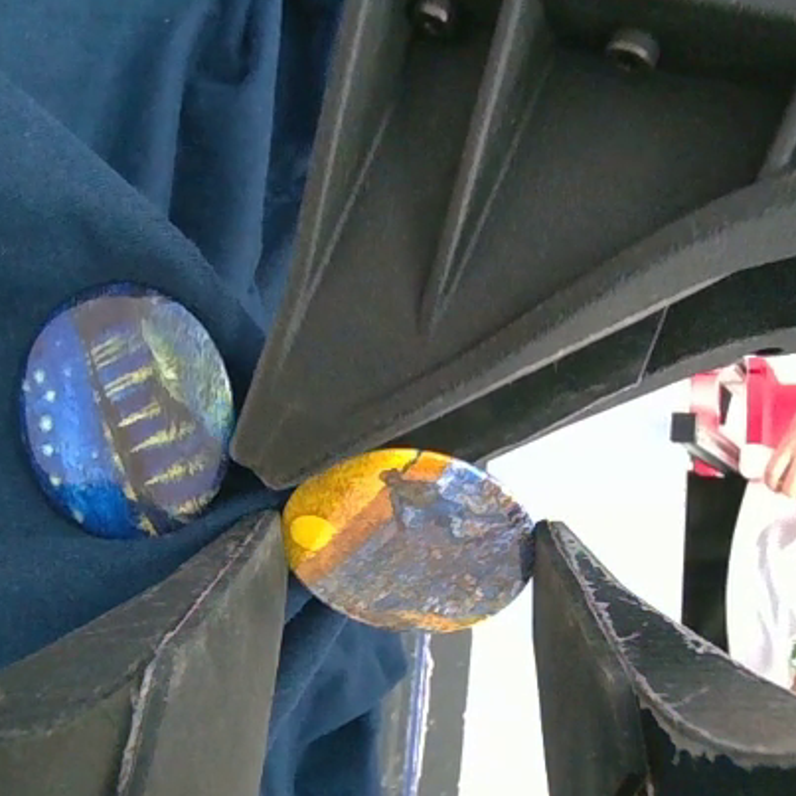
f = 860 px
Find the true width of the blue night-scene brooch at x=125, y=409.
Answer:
Roughly 3.3 cm.
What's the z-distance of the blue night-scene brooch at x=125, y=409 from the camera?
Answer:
Roughly 13.8 cm.
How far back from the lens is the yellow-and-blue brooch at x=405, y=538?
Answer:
Roughly 14.3 cm.
